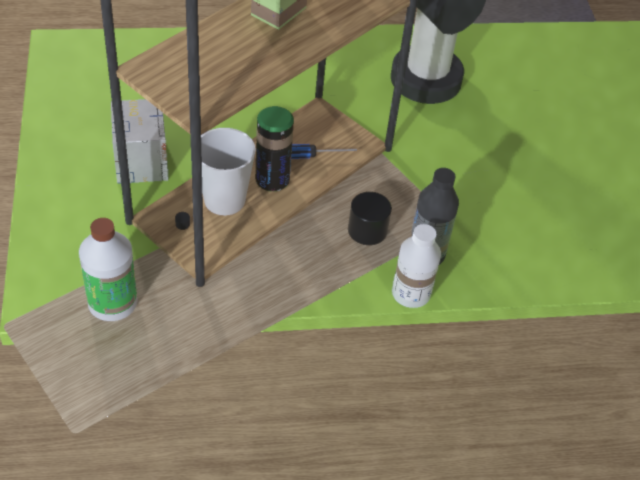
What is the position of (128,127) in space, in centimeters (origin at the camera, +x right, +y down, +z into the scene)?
(-28.3, -16.6, 152.4)

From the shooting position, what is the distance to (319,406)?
7.969ft

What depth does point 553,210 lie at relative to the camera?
1597 mm

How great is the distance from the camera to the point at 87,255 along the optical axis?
132.2 centimetres

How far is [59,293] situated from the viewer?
4.691 ft

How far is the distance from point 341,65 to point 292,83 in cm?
9.9

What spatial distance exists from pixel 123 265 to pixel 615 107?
909mm

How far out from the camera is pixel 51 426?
234.6 centimetres

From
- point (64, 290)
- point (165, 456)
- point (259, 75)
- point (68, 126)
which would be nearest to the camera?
point (259, 75)

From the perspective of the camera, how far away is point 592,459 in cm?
238.9

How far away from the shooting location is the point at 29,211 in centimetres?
152.1

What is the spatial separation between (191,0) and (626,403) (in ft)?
5.862

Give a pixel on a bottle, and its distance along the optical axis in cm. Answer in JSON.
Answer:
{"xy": [417, 268], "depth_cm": 139.0}

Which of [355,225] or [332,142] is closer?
[355,225]

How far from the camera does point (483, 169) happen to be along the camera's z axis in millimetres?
1643

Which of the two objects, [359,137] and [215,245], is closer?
[215,245]

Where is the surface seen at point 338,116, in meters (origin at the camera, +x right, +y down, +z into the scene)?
(0.030, -0.202, 1.685)

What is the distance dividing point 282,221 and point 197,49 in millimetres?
449
